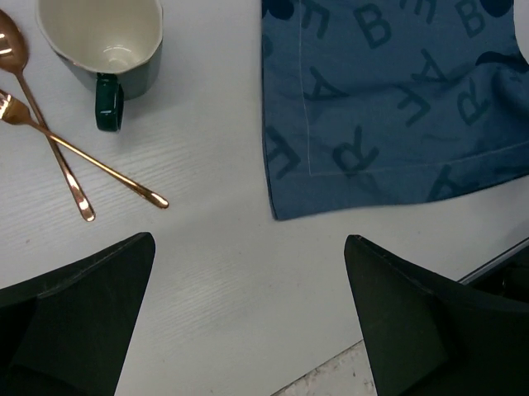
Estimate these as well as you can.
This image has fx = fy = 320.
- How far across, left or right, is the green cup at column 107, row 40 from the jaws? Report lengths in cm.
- 11.9 cm to the left.
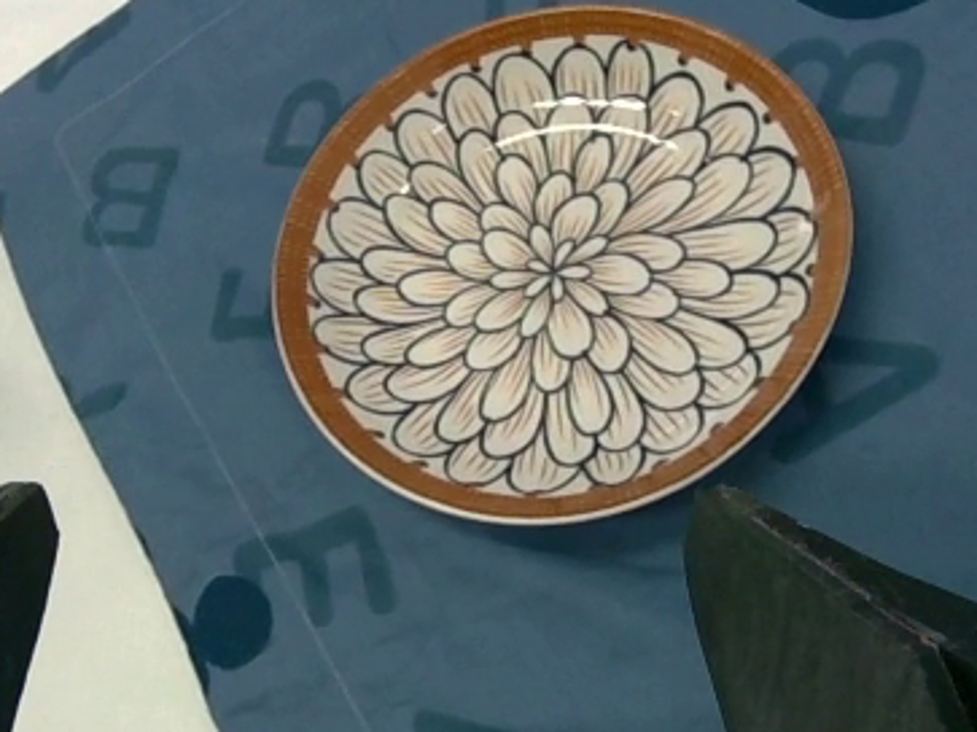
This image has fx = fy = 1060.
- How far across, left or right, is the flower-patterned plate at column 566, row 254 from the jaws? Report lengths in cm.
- 7.6 cm to the right.
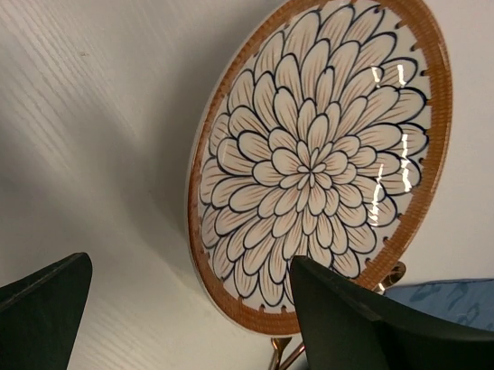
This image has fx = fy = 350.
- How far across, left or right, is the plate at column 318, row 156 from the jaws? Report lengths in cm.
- 8.0 cm to the right.
